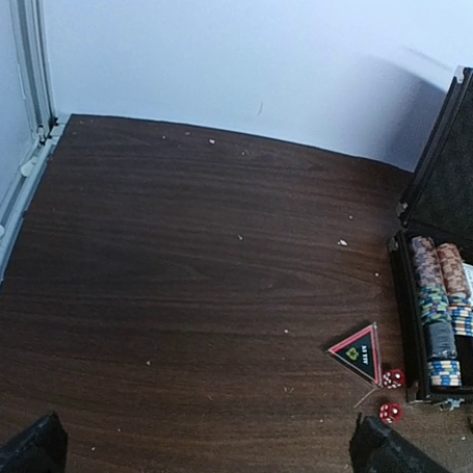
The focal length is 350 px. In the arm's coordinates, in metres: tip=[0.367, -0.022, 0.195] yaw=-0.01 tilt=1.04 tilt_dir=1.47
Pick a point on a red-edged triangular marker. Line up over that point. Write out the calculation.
Red-edged triangular marker: pixel (357, 352)
Where the gripper would land: (170, 459)
Offset right in the picture ~ 0.177 m
Offset up in the picture ~ 0.096 m
Picture right, in the arm's axes = (cos(yaw), sin(yaw)) = (cos(-0.01), sin(-0.01)) = (1.000, -0.010)
Picture up, in the arm's axes = (-sin(yaw), cos(yaw)) = (0.010, 1.000)
Move = offset right * picture right + offset up * picture up = 0.177 * (1.000, -0.010) + 0.096 * (0.010, 1.000) = (0.178, 0.094) m
New position = tip + move = (0.367, -0.022) + (0.178, 0.094) = (0.545, 0.072) m
Length of the move = sqrt(0.178**2 + 0.094**2) = 0.201 m
Lined up before moving (within 0.02 m)? 0.201 >= 0.02, so no
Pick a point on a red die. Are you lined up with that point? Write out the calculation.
Red die: pixel (389, 411)
Where the gripper would land: (170, 459)
Offset right in the picture ~ 0.201 m
Offset up in the picture ~ 0.033 m
Picture right, in the arm's axes = (cos(yaw), sin(yaw)) = (cos(-0.01), sin(-0.01)) = (1.000, -0.010)
Picture up, in the arm's axes = (-sin(yaw), cos(yaw)) = (0.010, 1.000)
Move = offset right * picture right + offset up * picture up = 0.201 * (1.000, -0.010) + 0.033 * (0.010, 1.000) = (0.201, 0.031) m
New position = tip + move = (0.367, -0.022) + (0.201, 0.031) = (0.568, 0.009) m
Length of the move = sqrt(0.201**2 + 0.031**2) = 0.203 m
Lined up (within 0.02 m)? 0.203 >= 0.02, so no
